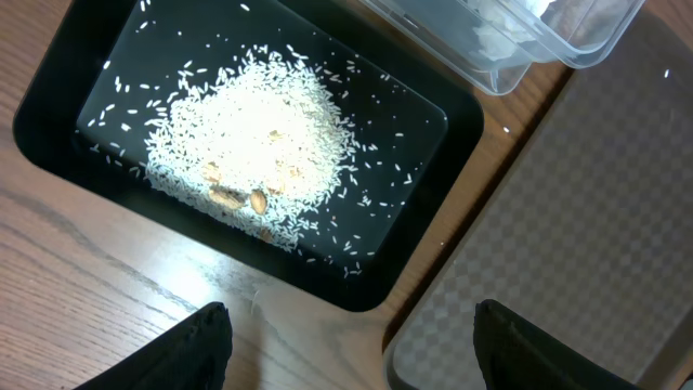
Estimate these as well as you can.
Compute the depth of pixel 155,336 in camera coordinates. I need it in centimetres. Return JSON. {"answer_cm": 28.8}
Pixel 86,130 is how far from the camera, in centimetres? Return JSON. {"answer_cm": 25.1}
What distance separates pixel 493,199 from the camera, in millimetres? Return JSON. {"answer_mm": 314}
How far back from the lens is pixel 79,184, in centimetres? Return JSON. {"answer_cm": 22.1}
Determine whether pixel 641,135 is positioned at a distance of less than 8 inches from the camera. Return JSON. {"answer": false}
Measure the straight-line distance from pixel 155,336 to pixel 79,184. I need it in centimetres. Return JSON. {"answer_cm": 14.1}
